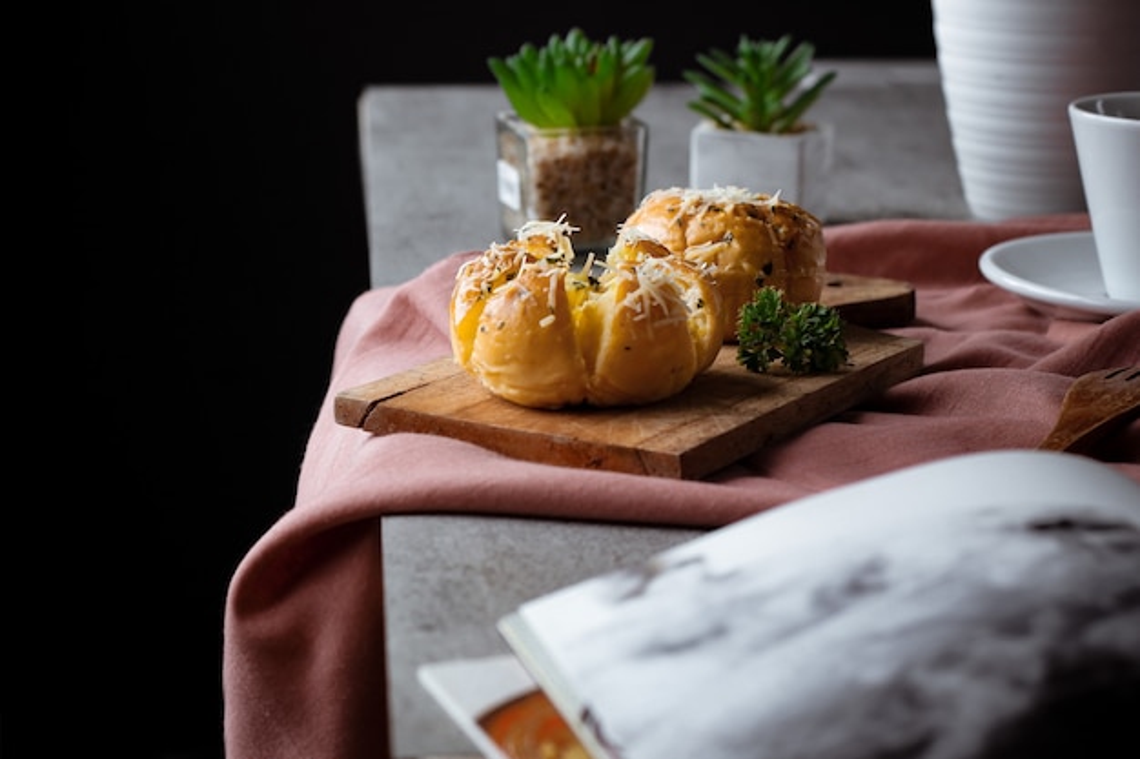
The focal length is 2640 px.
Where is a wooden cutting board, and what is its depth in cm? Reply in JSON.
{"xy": [636, 434], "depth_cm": 92.2}
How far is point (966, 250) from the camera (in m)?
1.23
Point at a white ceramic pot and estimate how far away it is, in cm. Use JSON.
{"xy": [763, 162], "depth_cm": 131.3}
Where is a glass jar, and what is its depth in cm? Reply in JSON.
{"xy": [570, 177], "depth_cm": 126.5}
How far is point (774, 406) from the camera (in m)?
0.95
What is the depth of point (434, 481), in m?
0.89
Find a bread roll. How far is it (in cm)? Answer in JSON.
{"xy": [585, 321], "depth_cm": 94.1}
